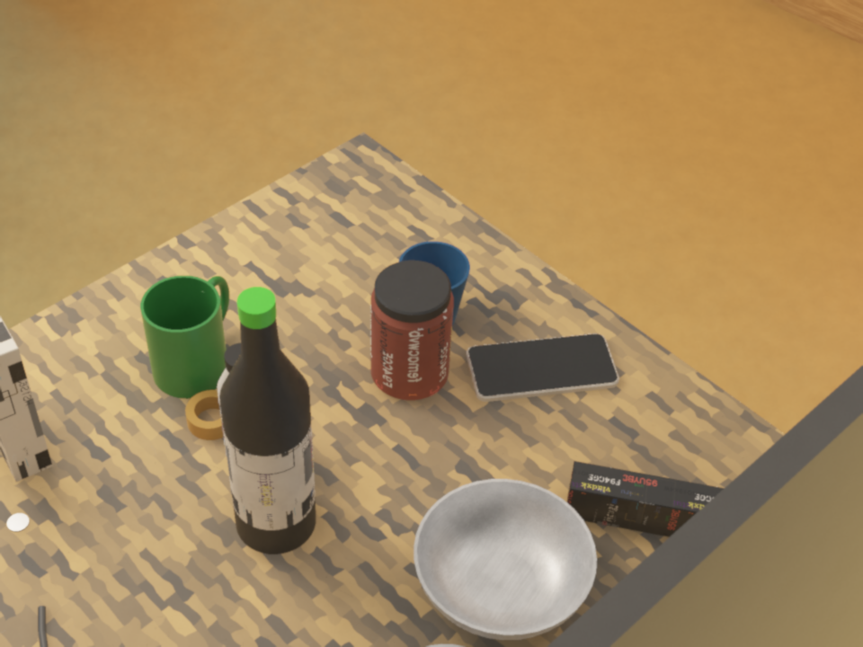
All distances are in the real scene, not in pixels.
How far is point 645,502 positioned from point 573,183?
179.4 centimetres

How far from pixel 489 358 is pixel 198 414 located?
307 mm

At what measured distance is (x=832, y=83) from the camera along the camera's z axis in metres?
3.24

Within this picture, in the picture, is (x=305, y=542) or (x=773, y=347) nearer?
(x=305, y=542)

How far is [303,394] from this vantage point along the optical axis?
3.618ft

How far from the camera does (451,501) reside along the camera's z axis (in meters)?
1.22

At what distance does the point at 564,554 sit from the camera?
3.979 ft

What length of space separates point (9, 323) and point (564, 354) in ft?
5.08

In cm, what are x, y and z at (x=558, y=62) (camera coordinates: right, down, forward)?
(31.5, -64.6, 325.6)

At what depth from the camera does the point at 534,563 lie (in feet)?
4.00

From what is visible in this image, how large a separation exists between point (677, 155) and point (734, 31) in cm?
54.6

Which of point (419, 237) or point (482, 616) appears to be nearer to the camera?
point (482, 616)

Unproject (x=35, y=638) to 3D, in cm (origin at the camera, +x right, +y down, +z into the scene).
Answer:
(-34.8, 27.7, 115.6)

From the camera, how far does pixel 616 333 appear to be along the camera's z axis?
1.43 meters

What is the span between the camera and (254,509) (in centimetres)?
117.4

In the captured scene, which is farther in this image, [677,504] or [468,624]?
[677,504]

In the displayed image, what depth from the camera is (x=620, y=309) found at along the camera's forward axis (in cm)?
268.3

